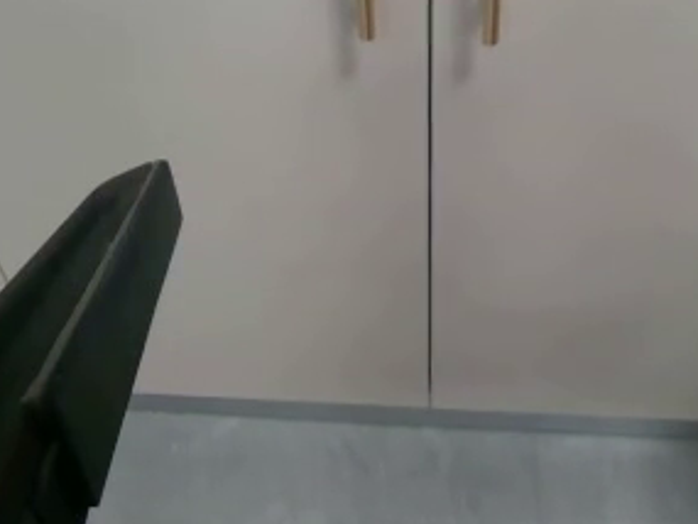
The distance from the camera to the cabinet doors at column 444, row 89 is 54.5cm.
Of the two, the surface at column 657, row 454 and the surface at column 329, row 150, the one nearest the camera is the surface at column 329, row 150.
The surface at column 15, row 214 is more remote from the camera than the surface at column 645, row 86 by 17.6cm.
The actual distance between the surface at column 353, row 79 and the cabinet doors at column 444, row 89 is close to 6.4cm.
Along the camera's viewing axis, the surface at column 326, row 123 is 58.0cm out.
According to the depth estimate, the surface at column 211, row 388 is 84.3cm from the camera.
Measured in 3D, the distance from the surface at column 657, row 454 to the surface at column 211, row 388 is 50.0cm.
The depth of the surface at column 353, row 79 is 54.9cm.
